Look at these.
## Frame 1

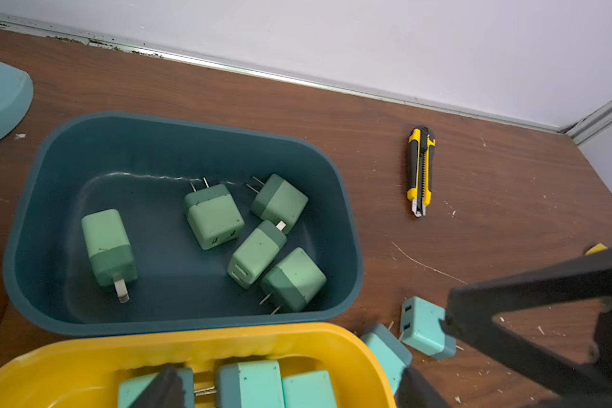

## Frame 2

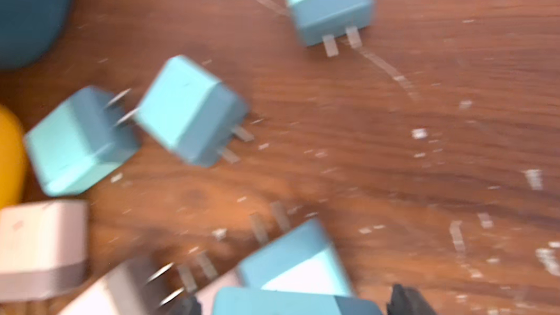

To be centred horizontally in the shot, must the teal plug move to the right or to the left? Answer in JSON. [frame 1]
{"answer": "right"}
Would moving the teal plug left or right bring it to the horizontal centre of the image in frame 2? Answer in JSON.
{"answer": "right"}
